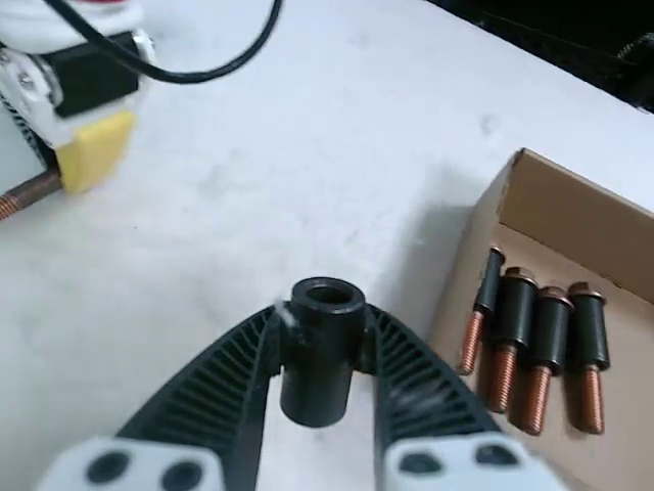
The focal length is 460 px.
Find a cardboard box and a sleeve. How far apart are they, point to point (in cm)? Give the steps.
Cardboard box: at (572, 210), depth ~ 24.6 cm
Sleeve: at (322, 358), depth ~ 12.2 cm
Offset in the image plane ~ 13.8 cm
Depth offset = 24.6 - 12.2 = 12.4 cm
Straight-line distance = sqrt(offset in the image plane**2 + depth offset**2) = sqrt(13.8**2 + 12.4**2) = 18.6 cm
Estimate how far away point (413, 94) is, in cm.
32.2
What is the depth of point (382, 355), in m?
0.109
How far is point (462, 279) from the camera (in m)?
0.213
